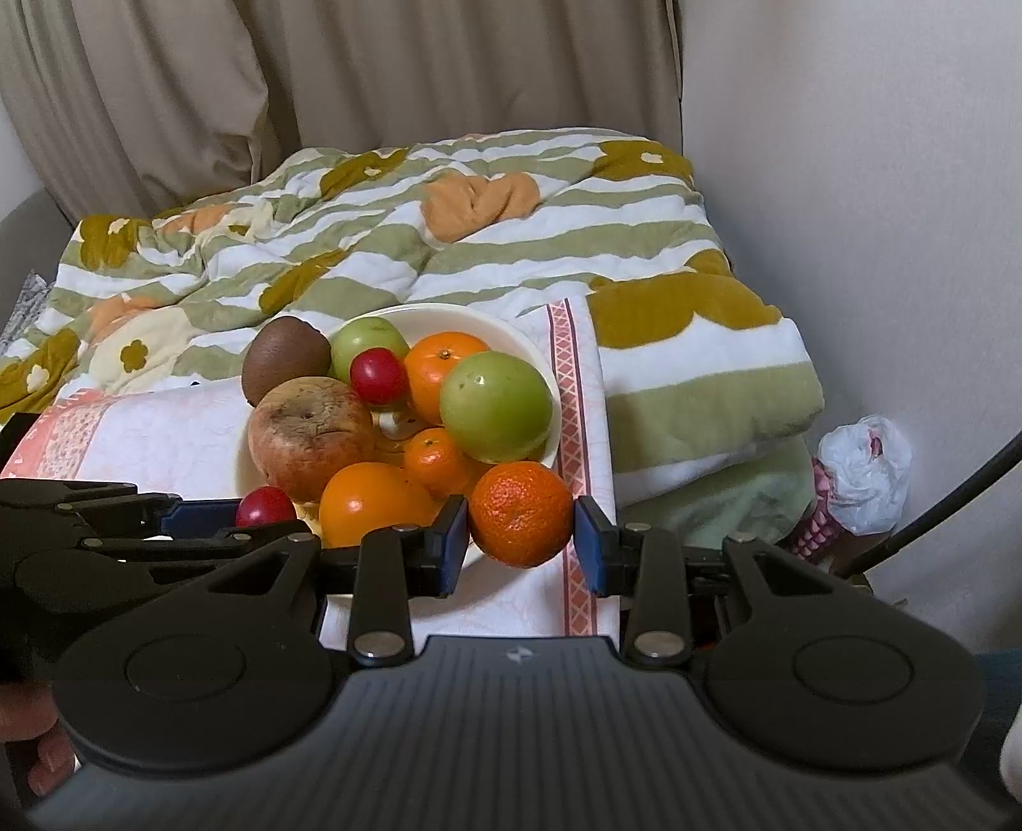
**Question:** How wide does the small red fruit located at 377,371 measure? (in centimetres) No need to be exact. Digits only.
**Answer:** 3

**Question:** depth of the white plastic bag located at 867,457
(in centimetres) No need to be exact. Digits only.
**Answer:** 50

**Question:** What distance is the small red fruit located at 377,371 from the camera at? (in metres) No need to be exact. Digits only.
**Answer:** 0.25

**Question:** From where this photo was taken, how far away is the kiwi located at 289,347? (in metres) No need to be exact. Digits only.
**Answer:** 0.27

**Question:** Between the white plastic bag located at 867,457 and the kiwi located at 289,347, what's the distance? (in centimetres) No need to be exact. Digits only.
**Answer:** 65

